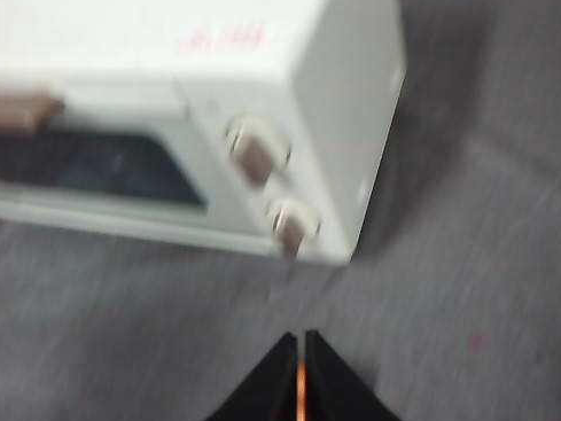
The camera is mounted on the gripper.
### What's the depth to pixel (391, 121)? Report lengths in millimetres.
It's about 436mm away.

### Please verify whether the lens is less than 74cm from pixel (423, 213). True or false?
true

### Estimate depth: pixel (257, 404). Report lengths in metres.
About 0.086m.

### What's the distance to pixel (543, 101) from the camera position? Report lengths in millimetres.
Estimated at 445mm.

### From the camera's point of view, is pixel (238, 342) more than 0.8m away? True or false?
false

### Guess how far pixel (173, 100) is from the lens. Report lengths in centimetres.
It's about 27.2cm away.

